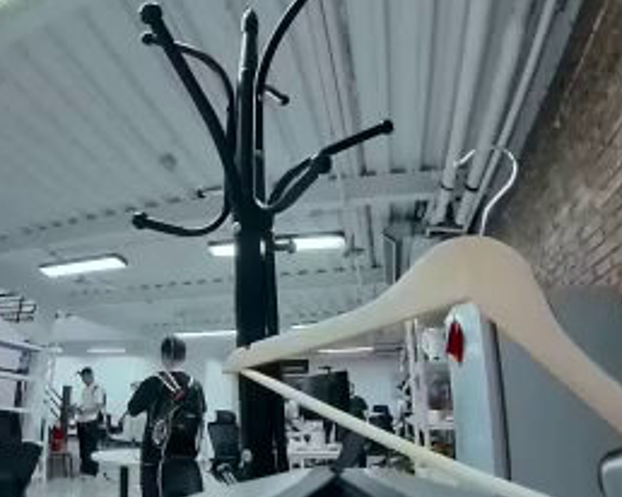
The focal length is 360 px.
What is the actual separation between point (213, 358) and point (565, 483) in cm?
467.2

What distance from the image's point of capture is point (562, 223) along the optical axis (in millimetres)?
1530

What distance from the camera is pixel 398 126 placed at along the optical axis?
240.3cm

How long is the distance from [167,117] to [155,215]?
3.832ft

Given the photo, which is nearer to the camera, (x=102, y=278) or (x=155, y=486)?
(x=155, y=486)

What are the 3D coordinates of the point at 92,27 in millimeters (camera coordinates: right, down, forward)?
(-1136, -1175, 1658)

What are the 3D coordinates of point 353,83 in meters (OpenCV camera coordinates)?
(0.239, -0.986, 2.097)

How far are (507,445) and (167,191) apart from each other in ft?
9.975

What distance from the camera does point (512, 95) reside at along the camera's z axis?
1630 millimetres

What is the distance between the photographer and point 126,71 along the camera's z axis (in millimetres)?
1951

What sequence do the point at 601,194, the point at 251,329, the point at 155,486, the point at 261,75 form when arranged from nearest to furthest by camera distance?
the point at 251,329
the point at 261,75
the point at 601,194
the point at 155,486

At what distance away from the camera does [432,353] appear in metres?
2.276

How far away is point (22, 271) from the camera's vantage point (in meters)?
3.782

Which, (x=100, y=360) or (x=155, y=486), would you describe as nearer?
(x=155, y=486)

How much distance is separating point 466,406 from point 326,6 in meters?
1.887

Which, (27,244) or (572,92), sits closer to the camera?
(572,92)

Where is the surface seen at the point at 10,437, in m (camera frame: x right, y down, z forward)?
(-1.332, 0.773, 1.214)

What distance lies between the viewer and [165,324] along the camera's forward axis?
440.9 cm

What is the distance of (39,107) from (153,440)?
2271 mm

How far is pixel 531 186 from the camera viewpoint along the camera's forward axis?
187.5 cm

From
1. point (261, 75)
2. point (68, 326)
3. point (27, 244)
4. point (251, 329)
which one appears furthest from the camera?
point (68, 326)

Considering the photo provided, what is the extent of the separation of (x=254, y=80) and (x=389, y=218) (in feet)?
9.951

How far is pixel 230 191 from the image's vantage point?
1.416 feet
